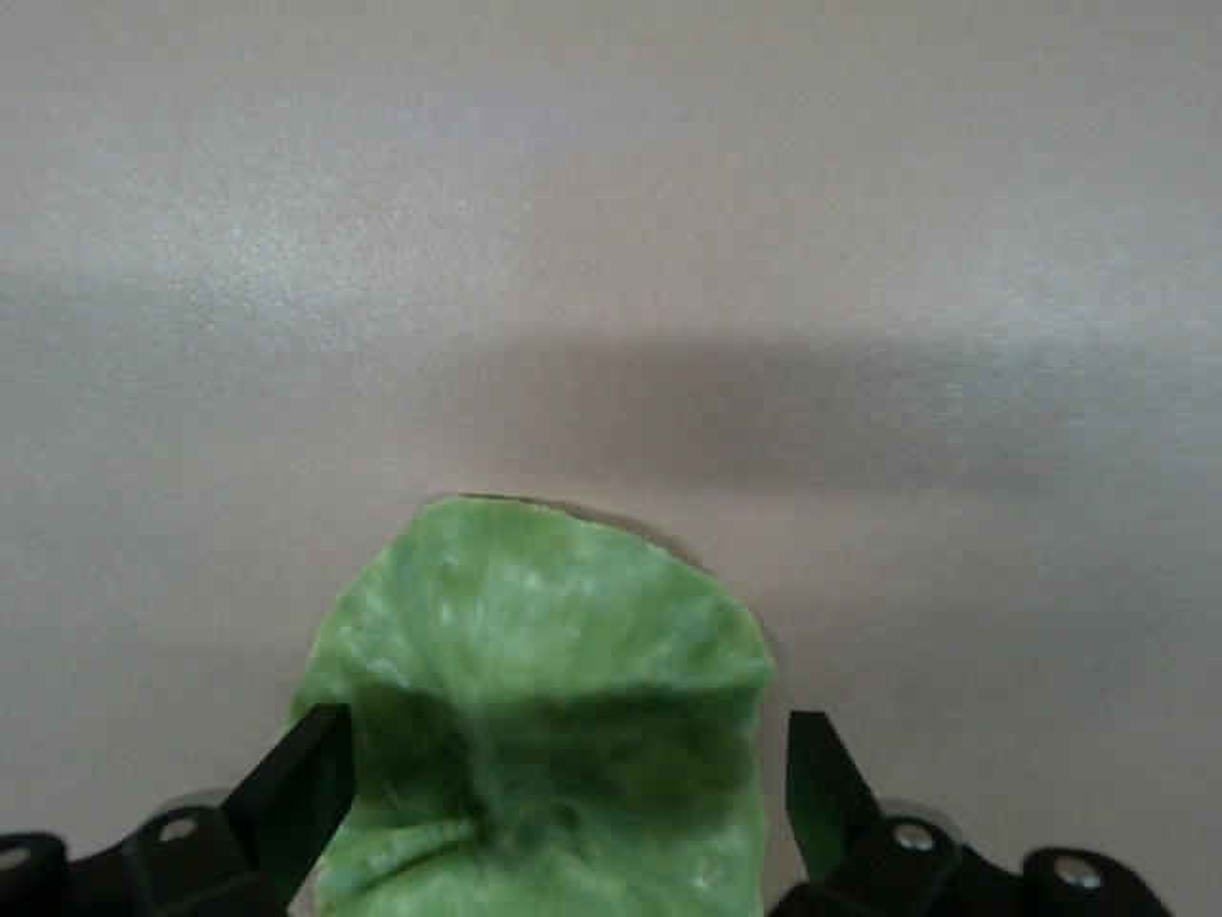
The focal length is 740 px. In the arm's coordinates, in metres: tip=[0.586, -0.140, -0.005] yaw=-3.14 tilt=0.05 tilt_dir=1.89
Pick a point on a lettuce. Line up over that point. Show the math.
Lettuce: at (545, 717)
Spot straight below the gripper: (570, 746)
Offset right in the picture ≈ -0.004 m
Offset up in the picture ≈ 0.016 m
Picture right, in the arm's axes = (cos(yaw), sin(yaw)) = (cos(-3.14), sin(-3.14)) = (-1.000, -0.002)
Picture up, in the arm's axes = (-sin(yaw), cos(yaw)) = (0.002, -1.000)
Move = offset right × picture right + offset up × picture up = -0.004 × (-1.000, -0.002) + 0.016 × (0.002, -1.000) = (0.004, -0.016) m
Target = tip + move = (0.586, -0.140) + (0.004, -0.016) = (0.590, -0.156) m
Distance to move = √(0.004² + (-0.016)²) = 0.016 m
Lined up to begin with (within 0.02 m)? 0.016 < 0.02, so yes
